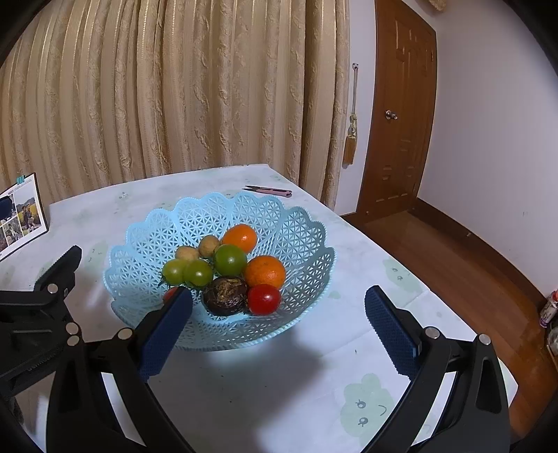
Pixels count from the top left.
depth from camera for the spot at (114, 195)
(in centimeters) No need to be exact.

approximately 39 centimeters

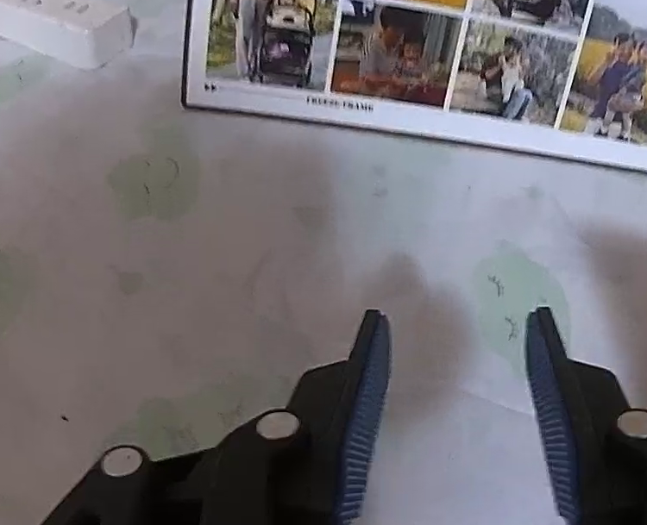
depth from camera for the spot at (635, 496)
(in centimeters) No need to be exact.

approximately 6 centimeters

